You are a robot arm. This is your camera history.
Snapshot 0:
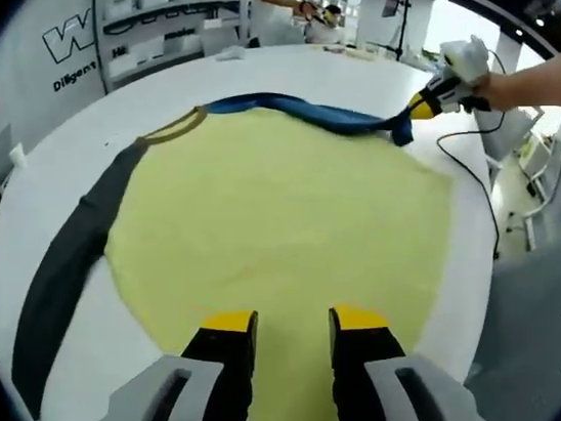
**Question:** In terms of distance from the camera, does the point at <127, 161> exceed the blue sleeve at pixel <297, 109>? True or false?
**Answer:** False

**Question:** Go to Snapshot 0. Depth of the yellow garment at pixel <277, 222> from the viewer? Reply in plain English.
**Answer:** It's 0.20m away.

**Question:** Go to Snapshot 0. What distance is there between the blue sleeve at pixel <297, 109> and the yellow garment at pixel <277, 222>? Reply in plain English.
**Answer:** 0.22m or so.

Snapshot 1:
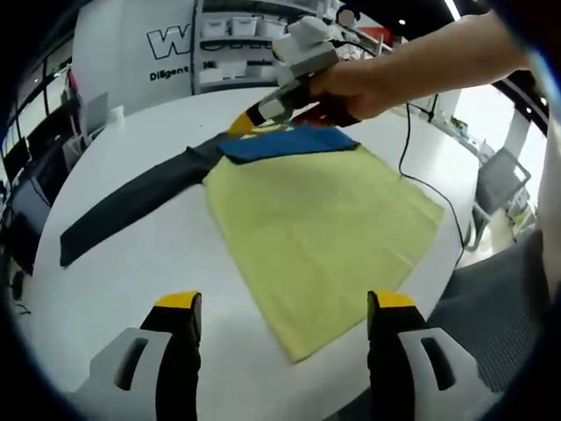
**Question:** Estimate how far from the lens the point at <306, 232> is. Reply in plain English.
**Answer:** I'd say 0.22m.

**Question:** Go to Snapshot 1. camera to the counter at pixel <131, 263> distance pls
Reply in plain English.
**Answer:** I'd estimate 0.16m.

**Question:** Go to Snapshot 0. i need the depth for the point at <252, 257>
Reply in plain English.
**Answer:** I'd say 0.17m.

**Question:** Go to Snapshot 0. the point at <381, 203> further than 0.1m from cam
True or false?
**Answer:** True

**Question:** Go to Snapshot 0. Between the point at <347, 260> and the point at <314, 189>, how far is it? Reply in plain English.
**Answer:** Around 0.09m.

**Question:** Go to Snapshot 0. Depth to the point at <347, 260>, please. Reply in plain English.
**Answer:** It's about 0.17m away.

